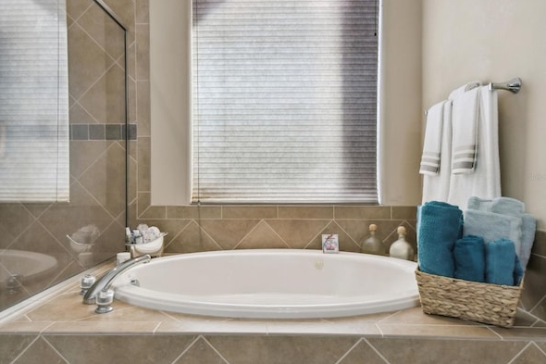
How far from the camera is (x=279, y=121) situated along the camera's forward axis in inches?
81.7

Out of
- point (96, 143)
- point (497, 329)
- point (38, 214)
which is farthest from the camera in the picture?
point (96, 143)

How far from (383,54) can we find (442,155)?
73 cm

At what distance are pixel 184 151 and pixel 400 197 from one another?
127cm

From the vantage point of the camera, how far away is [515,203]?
1.17 meters

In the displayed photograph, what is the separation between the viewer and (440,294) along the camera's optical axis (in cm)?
112

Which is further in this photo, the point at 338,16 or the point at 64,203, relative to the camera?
the point at 338,16

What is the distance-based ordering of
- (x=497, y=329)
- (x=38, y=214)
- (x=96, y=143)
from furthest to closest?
(x=96, y=143), (x=38, y=214), (x=497, y=329)

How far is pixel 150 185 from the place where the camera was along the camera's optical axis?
2059mm

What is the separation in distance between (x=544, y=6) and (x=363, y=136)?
103 centimetres

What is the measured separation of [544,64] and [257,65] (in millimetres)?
1345

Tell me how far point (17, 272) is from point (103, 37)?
1192 mm

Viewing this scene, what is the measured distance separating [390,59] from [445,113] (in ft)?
1.91

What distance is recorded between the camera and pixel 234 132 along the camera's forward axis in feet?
6.80

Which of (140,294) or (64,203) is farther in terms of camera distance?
(64,203)

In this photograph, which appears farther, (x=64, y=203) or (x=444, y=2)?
(x=444, y=2)

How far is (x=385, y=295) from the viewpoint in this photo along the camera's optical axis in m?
1.22

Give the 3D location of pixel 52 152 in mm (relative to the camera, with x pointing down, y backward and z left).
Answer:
(-121, -1435, 896)

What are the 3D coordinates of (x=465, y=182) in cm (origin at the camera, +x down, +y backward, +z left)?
(0, -148, -78)

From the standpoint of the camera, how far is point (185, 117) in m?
2.05

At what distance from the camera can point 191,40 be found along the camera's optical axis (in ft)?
6.73

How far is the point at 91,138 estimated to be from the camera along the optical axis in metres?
1.71

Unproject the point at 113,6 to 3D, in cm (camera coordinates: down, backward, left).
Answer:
(-101, -203, 92)
